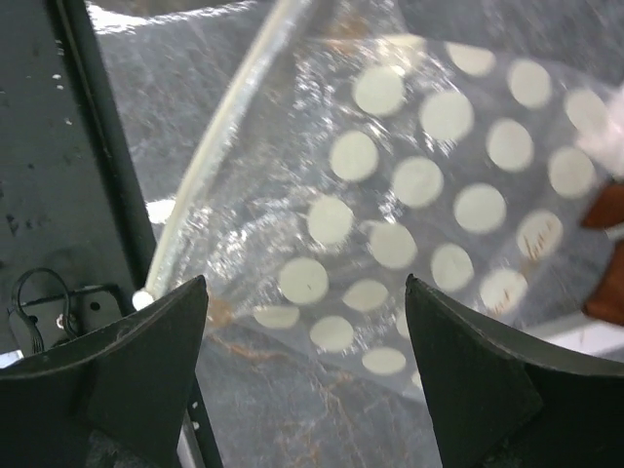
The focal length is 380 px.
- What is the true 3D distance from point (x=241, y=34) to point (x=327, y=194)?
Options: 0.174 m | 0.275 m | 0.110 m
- 0.110 m
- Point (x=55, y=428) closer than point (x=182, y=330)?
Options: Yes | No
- Yes
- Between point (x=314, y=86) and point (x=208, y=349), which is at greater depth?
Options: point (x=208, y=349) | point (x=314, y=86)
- point (x=208, y=349)
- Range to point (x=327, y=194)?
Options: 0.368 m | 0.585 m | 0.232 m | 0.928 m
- 0.232 m
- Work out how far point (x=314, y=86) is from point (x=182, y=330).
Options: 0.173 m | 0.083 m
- 0.173 m
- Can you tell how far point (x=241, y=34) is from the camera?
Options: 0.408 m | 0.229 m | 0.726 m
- 0.229 m
